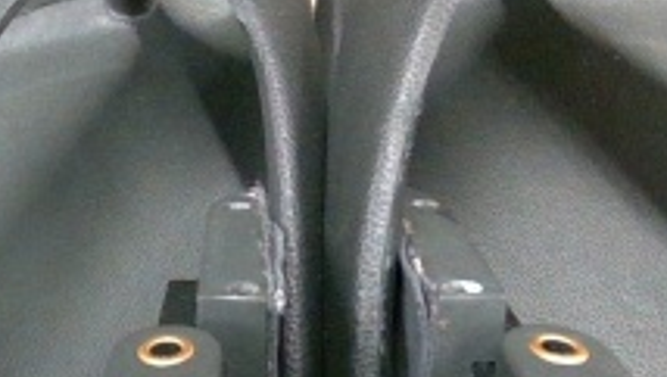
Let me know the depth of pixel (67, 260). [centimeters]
16.0 centimeters
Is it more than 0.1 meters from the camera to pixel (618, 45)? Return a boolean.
True
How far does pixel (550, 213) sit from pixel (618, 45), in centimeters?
5.6 centimeters
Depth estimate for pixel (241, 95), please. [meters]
0.175 meters
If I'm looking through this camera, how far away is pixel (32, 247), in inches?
6.3 inches
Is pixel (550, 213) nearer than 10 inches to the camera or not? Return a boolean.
True
